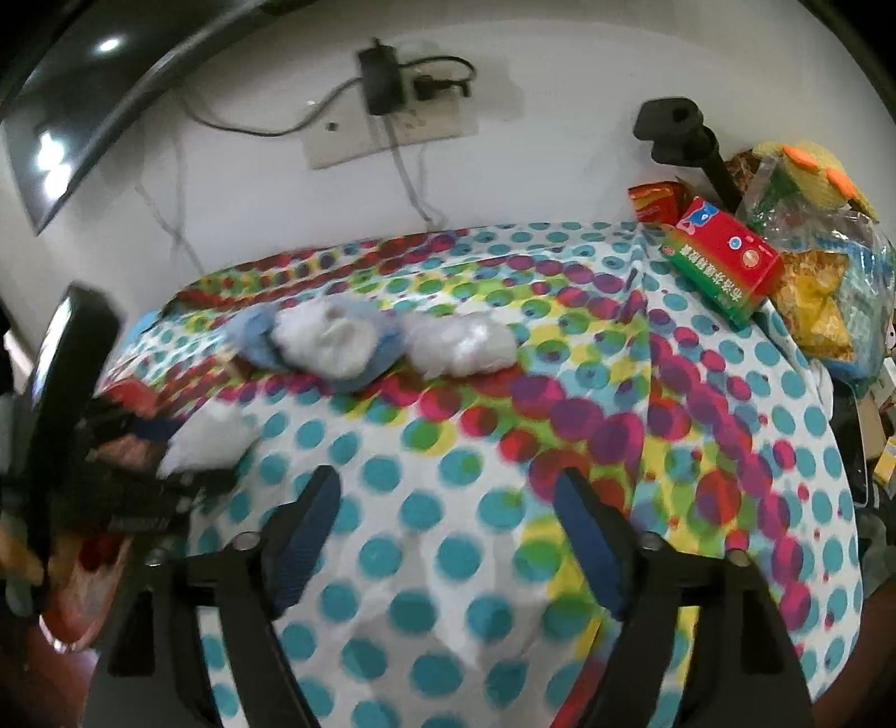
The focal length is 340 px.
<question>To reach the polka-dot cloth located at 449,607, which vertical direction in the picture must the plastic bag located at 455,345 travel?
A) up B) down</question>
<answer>B</answer>
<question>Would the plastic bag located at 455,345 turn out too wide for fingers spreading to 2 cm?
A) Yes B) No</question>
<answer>A</answer>
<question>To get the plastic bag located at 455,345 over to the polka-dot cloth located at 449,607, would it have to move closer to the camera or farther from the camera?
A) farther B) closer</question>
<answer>B</answer>
